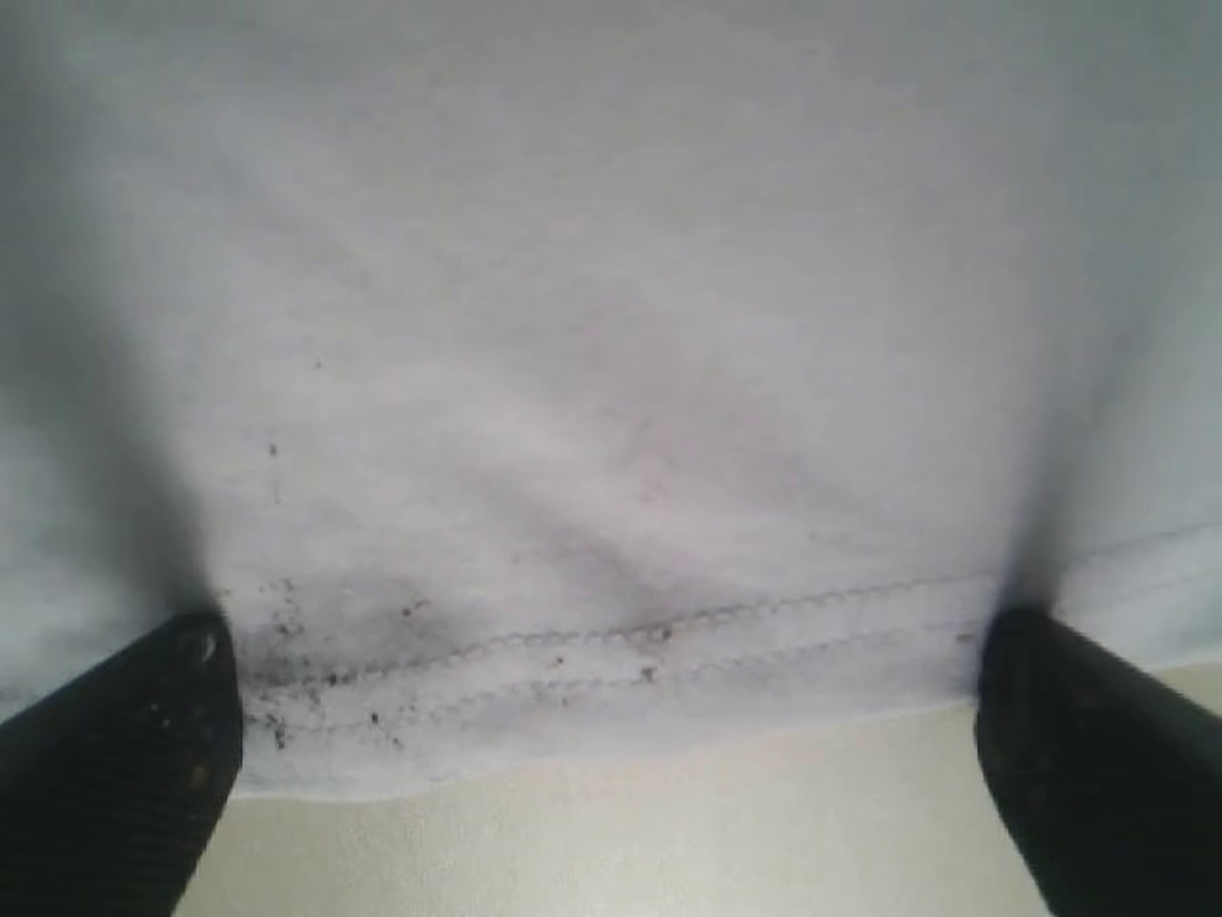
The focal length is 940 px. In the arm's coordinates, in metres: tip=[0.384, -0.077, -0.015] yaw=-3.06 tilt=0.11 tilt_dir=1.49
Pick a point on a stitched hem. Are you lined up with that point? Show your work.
Stitched hem: at (631, 635)
Spot straight below the gripper: (620, 681)
Error right in the image ≈ 0.001 m
Error up in the image ≈ 0.006 m
Image right, in the arm's axes = (cos(yaw), sin(yaw)) = (cos(-3.06), sin(-3.06)) = (-0.997, -0.082)
Image up, in the arm's axes = (-sin(yaw), cos(yaw)) = (0.082, -0.997)
Move = error right * image right + error up * image up = 0.001 * (-0.997, -0.082) + 0.006 * (0.082, -0.997) = (-0.001, -0.006) m
Goal = tip + move = (0.384, -0.077) + (-0.001, -0.006) = (0.383, -0.083) m
Length of the move = sqrt((-0.001)^2 + (-0.006)^2) = 0.006 m
Lined up (within 0.02 m)? 0.006 < 0.02, so yes
